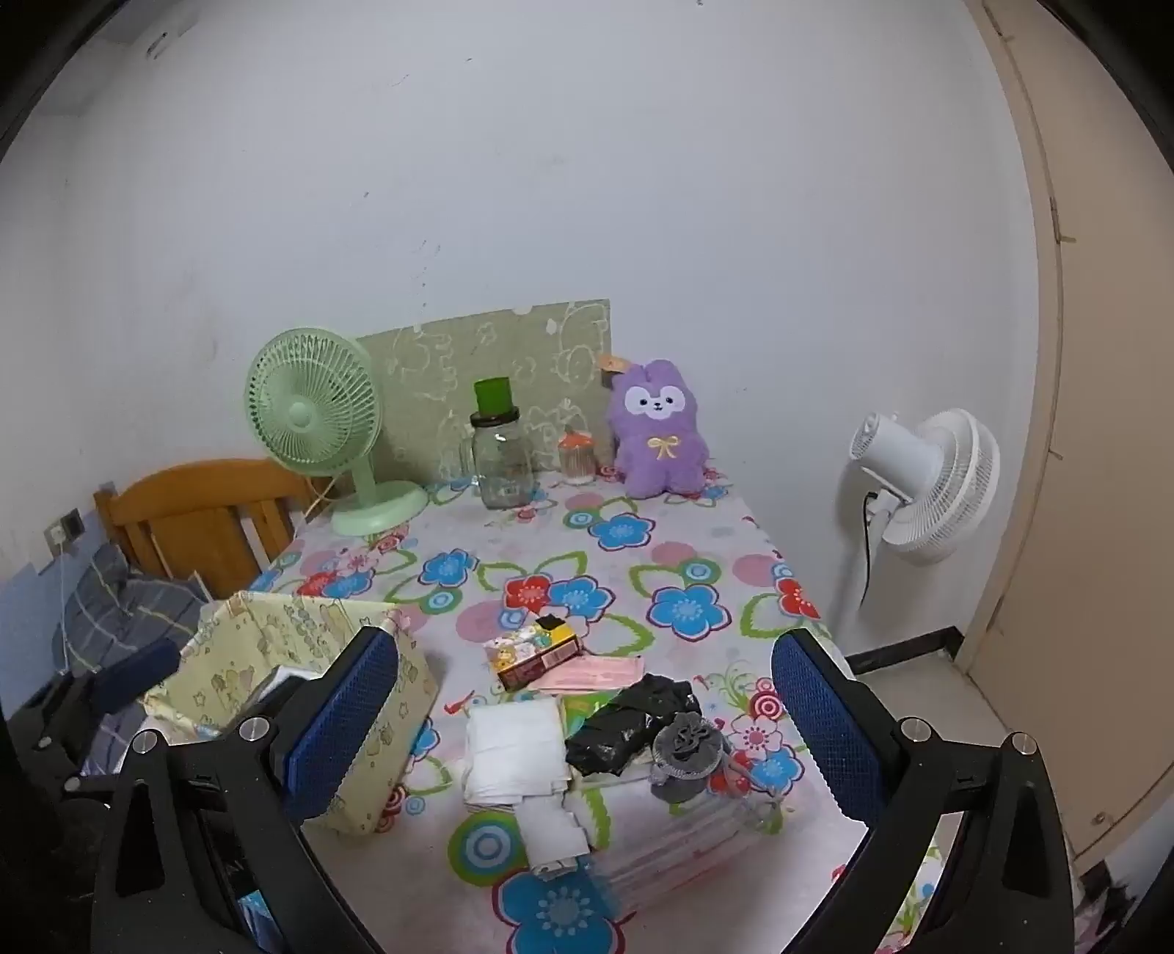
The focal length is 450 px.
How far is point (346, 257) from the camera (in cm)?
61.4
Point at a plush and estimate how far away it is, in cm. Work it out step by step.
Position in the image: (662, 452)
Opposite edges: (616, 436), (696, 423)
Span in pixels = sqrt((696 - 616)^2 + (436 - 423)^2) = 81 px
Physical span ≈ 12.0 cm
Distance = focal length * physical span / span in pixels = 450 * 12.0 / 81 = 66.7 cm
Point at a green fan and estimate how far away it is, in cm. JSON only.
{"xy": [312, 395], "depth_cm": 49.4}
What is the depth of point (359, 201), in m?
0.571
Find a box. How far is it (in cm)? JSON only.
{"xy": [254, 634], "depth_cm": 33.3}
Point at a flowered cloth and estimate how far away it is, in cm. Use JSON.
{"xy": [674, 581], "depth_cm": 46.1}
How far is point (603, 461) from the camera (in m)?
0.785
